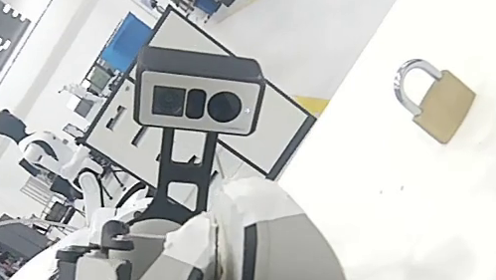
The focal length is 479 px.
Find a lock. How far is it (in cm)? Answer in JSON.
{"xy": [442, 109], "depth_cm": 36.1}
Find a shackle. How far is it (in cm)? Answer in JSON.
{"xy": [405, 68], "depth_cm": 35.9}
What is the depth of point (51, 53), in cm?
603.8
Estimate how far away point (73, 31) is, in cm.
603.3
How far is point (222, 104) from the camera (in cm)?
24.4
